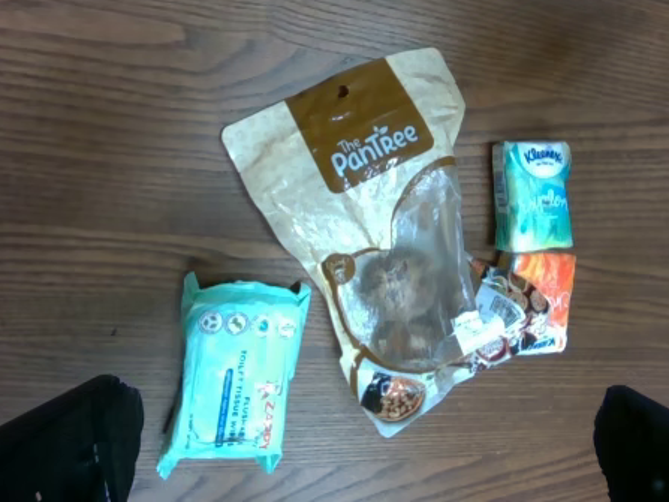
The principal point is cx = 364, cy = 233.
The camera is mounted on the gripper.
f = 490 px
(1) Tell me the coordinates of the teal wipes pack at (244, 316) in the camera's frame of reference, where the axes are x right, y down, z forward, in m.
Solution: -0.072, 0.050, 0.293
